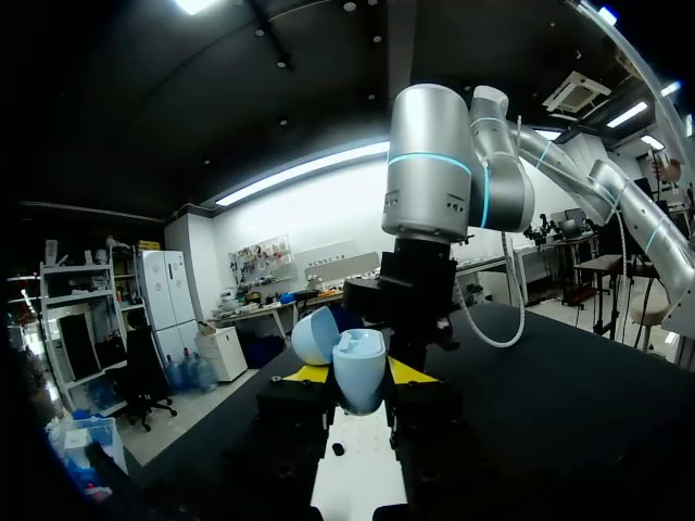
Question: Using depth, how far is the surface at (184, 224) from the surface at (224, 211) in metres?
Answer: 0.81 m.

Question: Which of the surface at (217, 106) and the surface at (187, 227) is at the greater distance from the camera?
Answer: The surface at (187, 227).

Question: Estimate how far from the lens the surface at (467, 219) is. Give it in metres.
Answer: 0.22 m.

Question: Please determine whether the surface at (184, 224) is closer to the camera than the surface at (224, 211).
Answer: Yes.

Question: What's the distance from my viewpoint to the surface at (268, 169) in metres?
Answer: 2.83 m.

